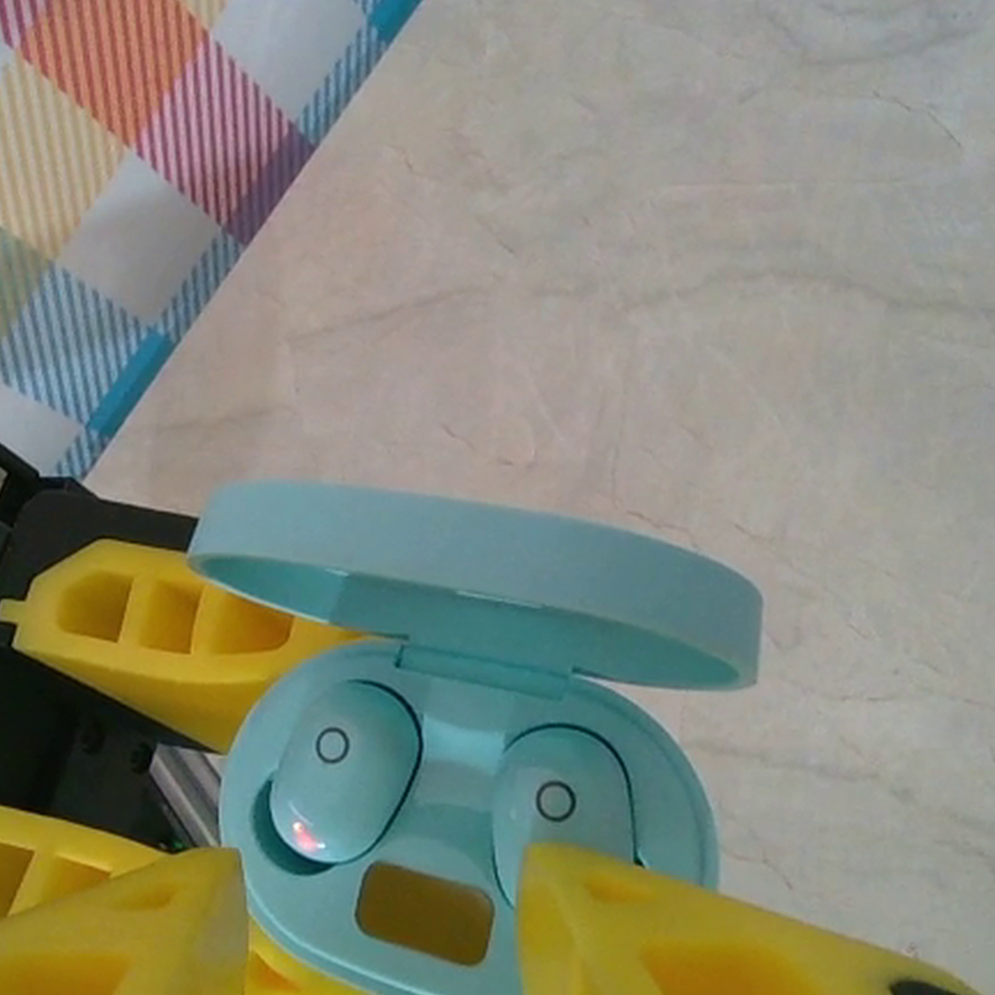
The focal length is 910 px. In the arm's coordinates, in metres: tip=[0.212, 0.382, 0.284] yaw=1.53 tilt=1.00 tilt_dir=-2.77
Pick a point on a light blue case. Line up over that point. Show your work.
Light blue case: at (505, 629)
Going straight down, the gripper lands at: (433, 898)
Gap right in the image ≈ 0.010 m
Gap up in the image ≈ 0.030 m
Image right, in the arm's axes = (cos(yaw), sin(yaw)) = (cos(1.53), sin(1.53)) = (0.041, 0.999)
Image up, in the arm's axes = (-sin(yaw), cos(yaw)) = (-0.999, 0.041)
Move = gap right × image right + gap up × image up = 0.010 × (0.041, 0.999) + 0.030 × (-0.999, 0.041) = (-0.030, 0.011) m
New position = tip + move = (0.212, 0.382) + (-0.030, 0.011) = (0.182, 0.393) m
Distance to move = √((-0.030)² + 0.011²) = 0.032 m
Lined up to begin with (within 0.02 m)? 0.032 ≥ 0.02, so no
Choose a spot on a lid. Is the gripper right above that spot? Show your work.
Lid: at (567, 595)
Going straight down, the gripper lands at: (433, 898)
Gap right in the image ≈ 0.028 m
Gap up in the image ≈ 0.021 m
Image right, in the arm's axes = (cos(yaw), sin(yaw)) = (cos(1.53), sin(1.53)) = (0.041, 0.999)
Image up, in the arm's axes = (-sin(yaw), cos(yaw)) = (-0.999, 0.041)
Move = gap right × image right + gap up × image up = 0.028 × (0.041, 0.999) + 0.021 × (-0.999, 0.041) = (-0.020, 0.029) m
New position = tip + move = (0.212, 0.382) + (-0.020, 0.029) = (0.192, 0.411) m
Distance to move = √((-0.020)² + 0.029²) = 0.035 m
Lined up (within 0.02 m)? 0.035 ≥ 0.02, so no
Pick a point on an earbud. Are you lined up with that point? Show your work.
Earbud: at (353, 754)
Going straight down, the gripper lands at: (433, 898)
Gap right in the image ≈ -0.006 m
Gap up in the image ≈ 0.015 m
Image right, in the arm's axes = (cos(yaw), sin(yaw)) = (cos(1.53), sin(1.53)) = (0.041, 0.999)
Image up, in the arm's axes = (-sin(yaw), cos(yaw)) = (-0.999, 0.041)
Move = gap right × image right + gap up × image up = -0.006 × (0.041, 0.999) + 0.015 × (-0.999, 0.041) = (-0.015, -0.005) m
New position = tip + move = (0.212, 0.382) + (-0.015, -0.005) = (0.197, 0.377) m
Distance to move = √((-0.015)² + (-0.005)²) = 0.016 m
Lined up (within 0.02 m)? 0.016 < 0.02, so yes
